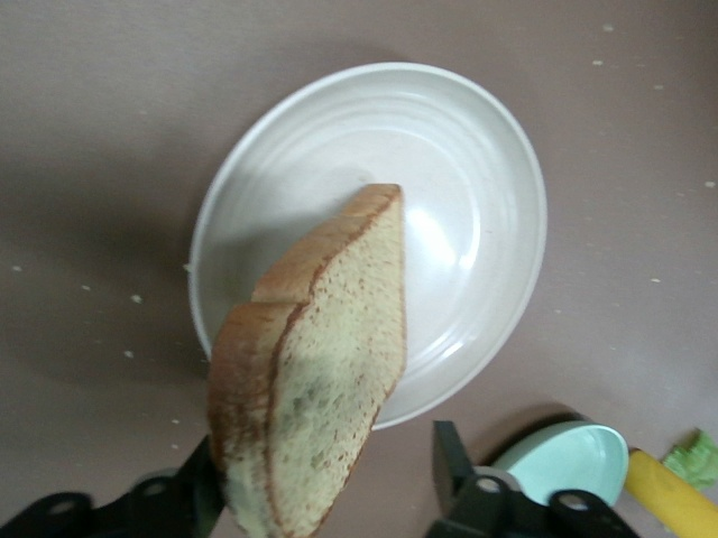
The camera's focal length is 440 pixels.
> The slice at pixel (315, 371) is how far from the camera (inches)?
~5.3 in.
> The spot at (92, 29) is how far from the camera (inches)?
~6.3 in.
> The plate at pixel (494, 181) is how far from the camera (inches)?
~9.6 in.
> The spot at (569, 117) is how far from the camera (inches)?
~10.5 in.
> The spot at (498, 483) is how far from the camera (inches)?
~4.3 in.
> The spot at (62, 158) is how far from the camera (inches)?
~6.7 in.
